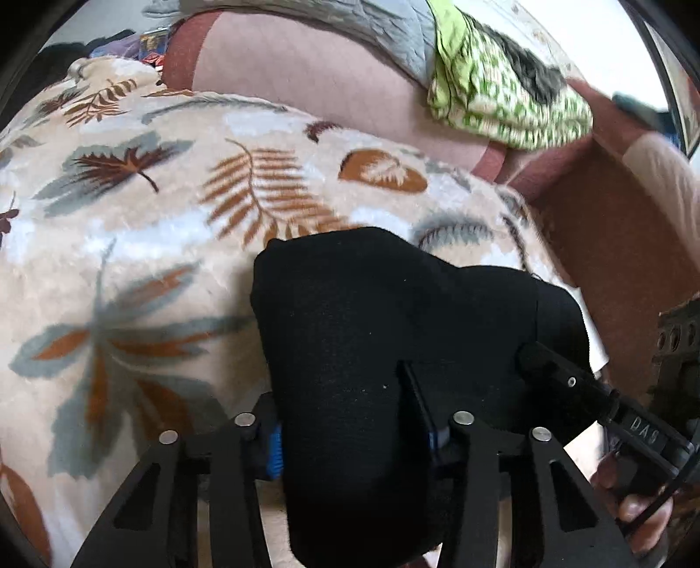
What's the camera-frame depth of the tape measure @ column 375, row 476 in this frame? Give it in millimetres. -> Not found
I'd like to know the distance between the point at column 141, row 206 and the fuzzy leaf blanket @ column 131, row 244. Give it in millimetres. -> 40 mm
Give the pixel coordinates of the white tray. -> White tray not visible
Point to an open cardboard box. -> No open cardboard box in this image
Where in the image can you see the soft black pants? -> column 393, row 332
